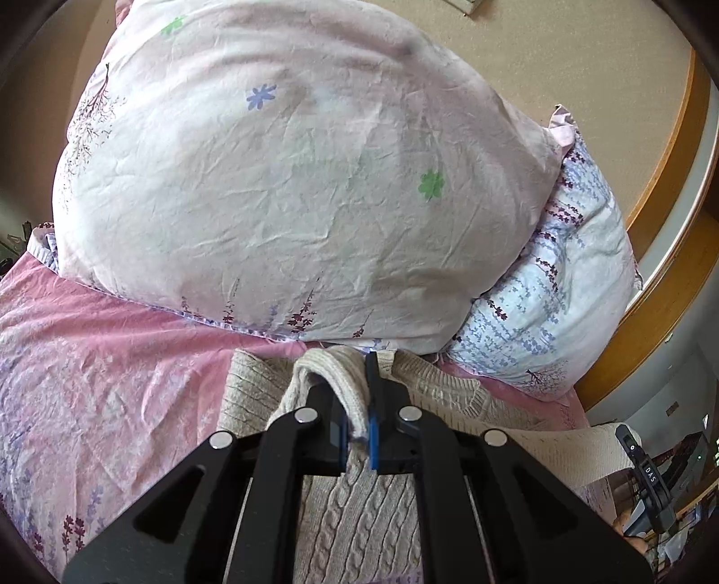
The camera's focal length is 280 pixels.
From the lens, the point at column 326, row 175 is about 0.17 m away.
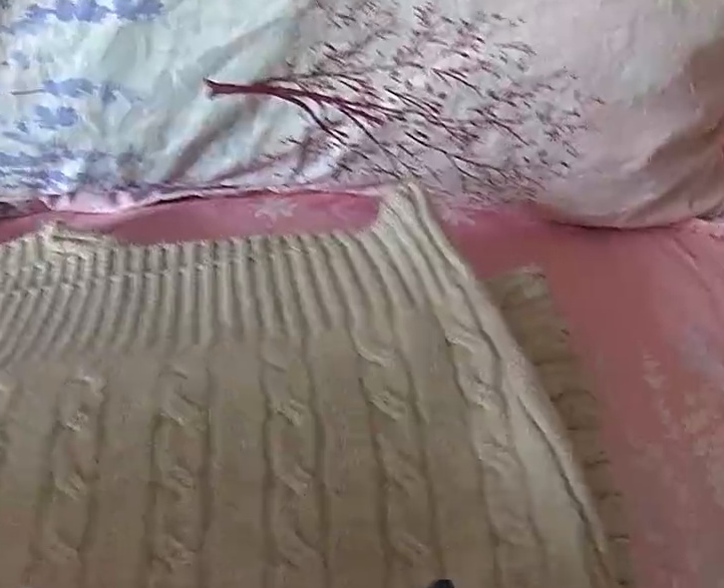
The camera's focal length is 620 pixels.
From the lens, the point at column 638, row 550 is about 0.16 m away.
